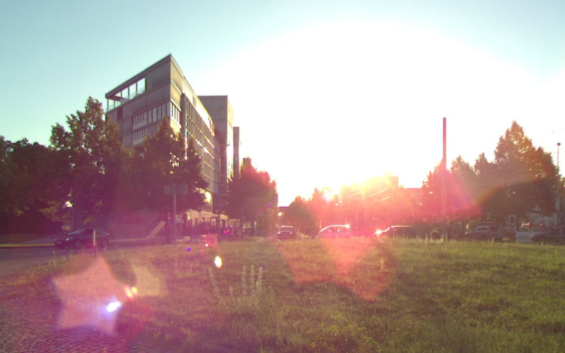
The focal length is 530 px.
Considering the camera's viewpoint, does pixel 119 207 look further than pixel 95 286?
Yes

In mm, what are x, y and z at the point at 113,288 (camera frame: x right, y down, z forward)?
(-3147, 2026, 9526)

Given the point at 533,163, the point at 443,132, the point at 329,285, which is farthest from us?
the point at 533,163

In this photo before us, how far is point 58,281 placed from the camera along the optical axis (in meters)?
10.7

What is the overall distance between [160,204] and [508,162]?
4647 cm

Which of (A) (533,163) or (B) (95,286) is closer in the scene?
(B) (95,286)

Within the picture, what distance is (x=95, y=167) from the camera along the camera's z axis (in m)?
47.0

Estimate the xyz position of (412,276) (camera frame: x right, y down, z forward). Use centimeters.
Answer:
(261, 197, 1076)

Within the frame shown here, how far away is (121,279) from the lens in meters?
11.0

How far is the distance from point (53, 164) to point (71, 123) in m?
5.47

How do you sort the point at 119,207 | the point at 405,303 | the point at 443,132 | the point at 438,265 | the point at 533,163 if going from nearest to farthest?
the point at 405,303 < the point at 438,265 < the point at 443,132 < the point at 119,207 < the point at 533,163

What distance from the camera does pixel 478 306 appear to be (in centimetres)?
727

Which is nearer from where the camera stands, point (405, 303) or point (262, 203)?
point (405, 303)

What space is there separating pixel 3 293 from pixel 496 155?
238ft

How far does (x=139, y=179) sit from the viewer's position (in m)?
51.5

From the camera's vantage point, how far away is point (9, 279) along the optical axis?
12.8 m

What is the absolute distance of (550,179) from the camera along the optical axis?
224 ft

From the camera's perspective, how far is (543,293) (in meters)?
8.69

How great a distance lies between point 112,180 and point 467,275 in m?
38.5

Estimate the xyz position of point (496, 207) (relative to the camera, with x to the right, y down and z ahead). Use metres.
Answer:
(28.56, 4.14, 73.20)

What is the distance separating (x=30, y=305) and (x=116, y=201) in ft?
131

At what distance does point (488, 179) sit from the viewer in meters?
72.5

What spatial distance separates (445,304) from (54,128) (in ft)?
155
